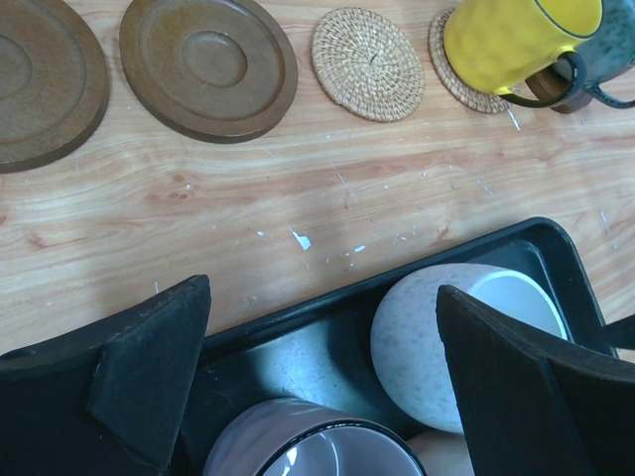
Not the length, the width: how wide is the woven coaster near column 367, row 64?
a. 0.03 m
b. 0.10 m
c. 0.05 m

b. 0.10 m

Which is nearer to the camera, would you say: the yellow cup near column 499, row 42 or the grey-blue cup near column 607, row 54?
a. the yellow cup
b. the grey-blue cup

a. the yellow cup

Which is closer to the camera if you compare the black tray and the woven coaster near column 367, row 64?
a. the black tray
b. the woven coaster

a. the black tray

